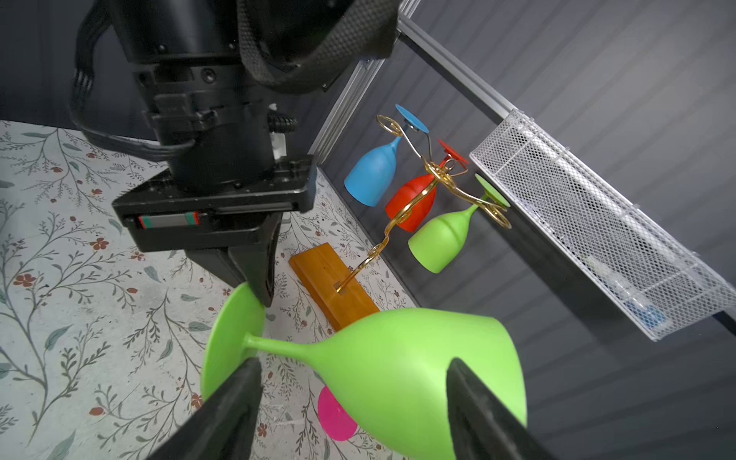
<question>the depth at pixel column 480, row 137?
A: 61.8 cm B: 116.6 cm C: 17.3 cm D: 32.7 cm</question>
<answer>A</answer>
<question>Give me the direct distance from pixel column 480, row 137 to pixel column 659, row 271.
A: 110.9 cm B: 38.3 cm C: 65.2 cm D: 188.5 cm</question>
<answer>B</answer>
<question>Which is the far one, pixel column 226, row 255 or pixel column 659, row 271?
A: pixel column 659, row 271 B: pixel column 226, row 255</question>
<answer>A</answer>
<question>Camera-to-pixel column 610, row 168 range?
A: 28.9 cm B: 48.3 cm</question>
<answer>B</answer>
